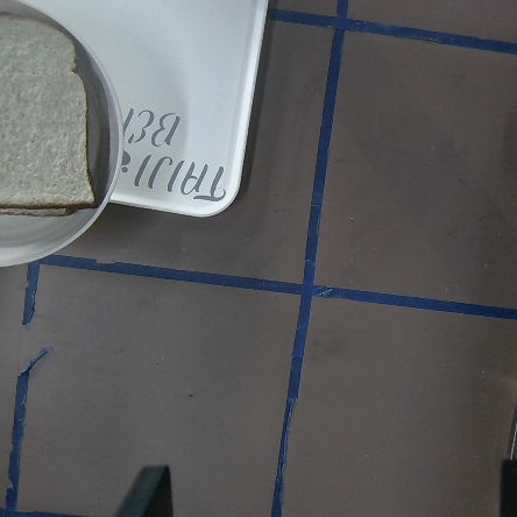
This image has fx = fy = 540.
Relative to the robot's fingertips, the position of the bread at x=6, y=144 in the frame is higher.
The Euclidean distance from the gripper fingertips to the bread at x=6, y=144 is 0.33 meters.
